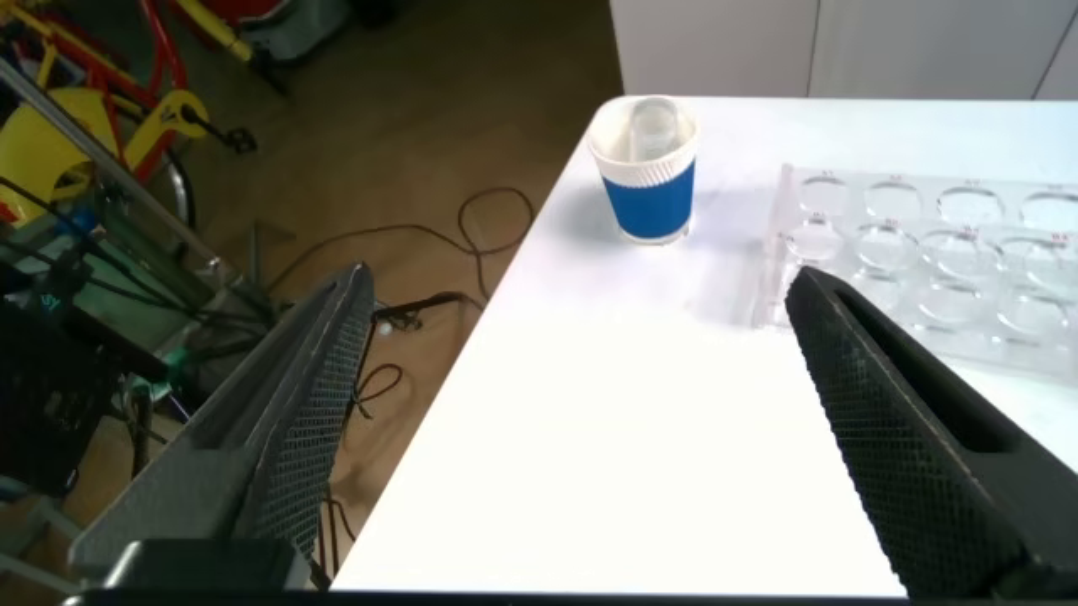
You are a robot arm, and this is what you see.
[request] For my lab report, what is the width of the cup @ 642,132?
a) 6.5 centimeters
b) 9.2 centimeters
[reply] a) 6.5 centimeters
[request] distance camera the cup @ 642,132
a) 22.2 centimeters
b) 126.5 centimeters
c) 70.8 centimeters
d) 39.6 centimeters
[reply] d) 39.6 centimeters
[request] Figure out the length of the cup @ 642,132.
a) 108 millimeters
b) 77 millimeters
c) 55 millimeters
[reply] a) 108 millimeters
